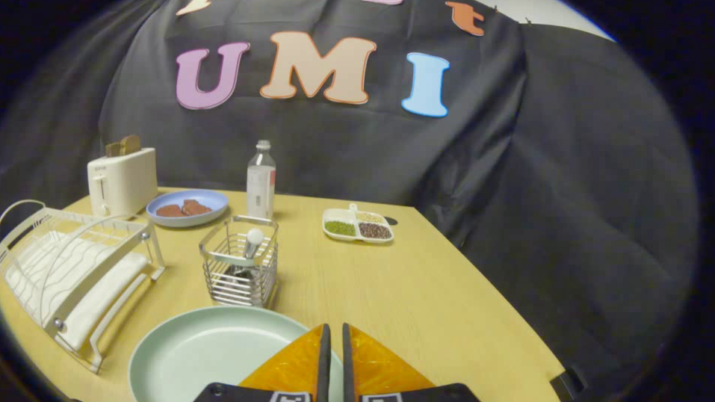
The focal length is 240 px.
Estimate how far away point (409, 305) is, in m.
0.35
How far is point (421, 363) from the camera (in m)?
0.25
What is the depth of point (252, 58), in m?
0.58
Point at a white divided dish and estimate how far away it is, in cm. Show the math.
Pixel: (347, 216)
Edges: (322, 220), (389, 225)
Size in the image = sqrt((389 - 322)^2 + (225 - 220)^2) = 67 px
Physical size ≈ 15.9 cm
Depth = focal length * physical size / size in the image = 240 * 15.9 / 67 = 57.0 cm
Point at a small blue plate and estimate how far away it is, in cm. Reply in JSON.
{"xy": [211, 199], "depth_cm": 56.6}
